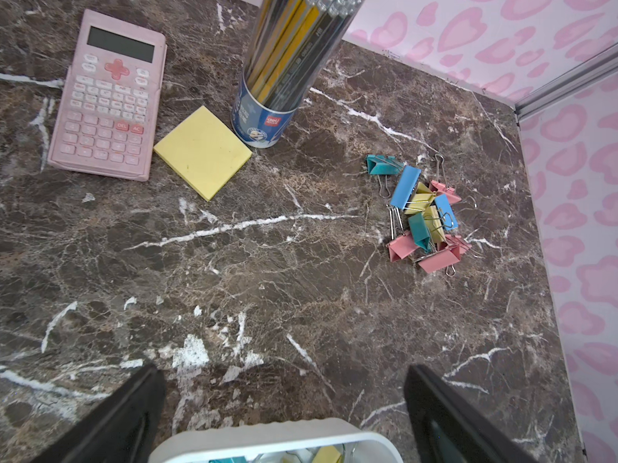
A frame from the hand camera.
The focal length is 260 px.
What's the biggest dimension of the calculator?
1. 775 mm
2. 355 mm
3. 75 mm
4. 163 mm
4
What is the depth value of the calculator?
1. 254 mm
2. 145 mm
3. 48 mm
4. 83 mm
1
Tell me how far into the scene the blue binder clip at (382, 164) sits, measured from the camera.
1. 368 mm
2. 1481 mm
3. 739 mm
1
